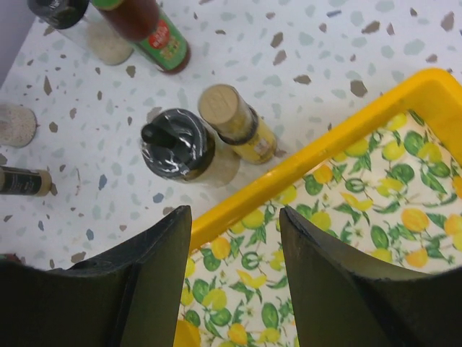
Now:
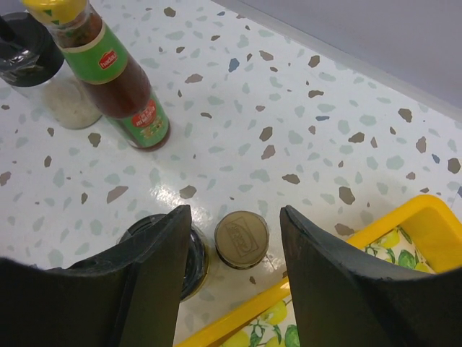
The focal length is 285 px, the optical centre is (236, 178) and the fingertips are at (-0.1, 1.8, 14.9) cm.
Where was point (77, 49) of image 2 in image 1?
out of view
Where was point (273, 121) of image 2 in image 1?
[283, 26]
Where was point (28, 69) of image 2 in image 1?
[64, 11]
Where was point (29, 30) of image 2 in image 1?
out of view
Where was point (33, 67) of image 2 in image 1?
[67, 9]
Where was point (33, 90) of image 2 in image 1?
[76, 33]
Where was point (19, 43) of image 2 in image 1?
out of view
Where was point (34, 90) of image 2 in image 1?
[76, 33]
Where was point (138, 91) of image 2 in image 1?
[148, 12]
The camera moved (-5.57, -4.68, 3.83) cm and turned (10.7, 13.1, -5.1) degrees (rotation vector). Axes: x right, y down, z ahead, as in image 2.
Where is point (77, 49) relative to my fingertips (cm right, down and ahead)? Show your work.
Match in image 1: out of view, so can't triangulate
Depth ~ 18.1 cm
Right of the camera ~ -10.3 cm
Down from the camera ~ -8.3 cm
From the fingertips = (right, down, depth) - fingertips = (-10.3, -8.3, 18.1) - (-0.1, 1.8, 14.9) = (-10.2, -10.1, 3.2) cm
Would the fingertips close on that exact spot? no
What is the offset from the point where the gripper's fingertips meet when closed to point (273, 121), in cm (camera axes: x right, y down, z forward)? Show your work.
Match in image 1: (283, 26)
Lens distortion: small
Corrected for the turn = (283, 26) rotated by (-10.7, -13.1, 5.1) degrees = (226, 92)
Disparity in x = 226 - 273 = -47 px
Pixels from centre = 226 - 236 = -10 px
Depth = (focal length * move right - pixels from centre * move ahead) / disparity = (285 * (-5.57) - (-10) * 3.83) / (-47) = (-1587.45 - (-38.3)) / (-47) = -1549.15 / (-47) = 33.0 cm
Right of the camera = (x - centre x) * depth / focal length = (273 - 236) * 33.0 / 285 = 4.3 cm
Down from the camera = (y - centre y) * depth / focal length = (121 - 178) * 33.0 / 285 = -6.6 cm
From the fingertips = (right, down, depth) - fingertips = (4.3, -6.6, 33.0) - (-0.1, 1.8, 14.9) = (4.4, -8.4, 18.1) cm
Would the fingertips close on that exact spot? no
